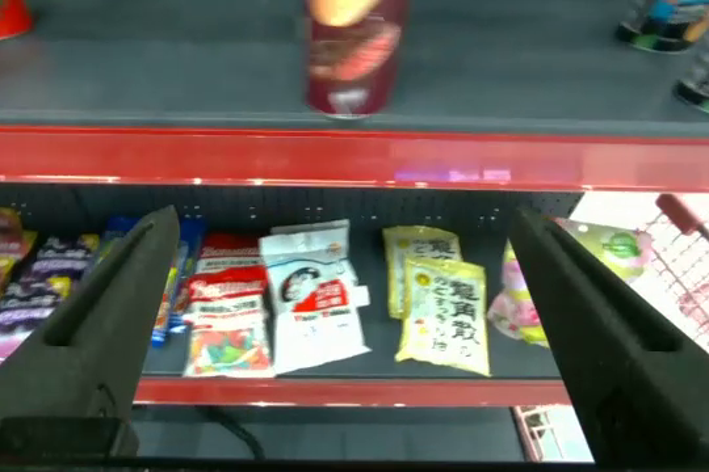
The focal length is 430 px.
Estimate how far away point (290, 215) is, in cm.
76.7
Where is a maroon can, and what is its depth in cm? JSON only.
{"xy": [355, 25], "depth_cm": 26.1}
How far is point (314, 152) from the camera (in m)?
0.306
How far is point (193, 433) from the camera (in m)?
0.926
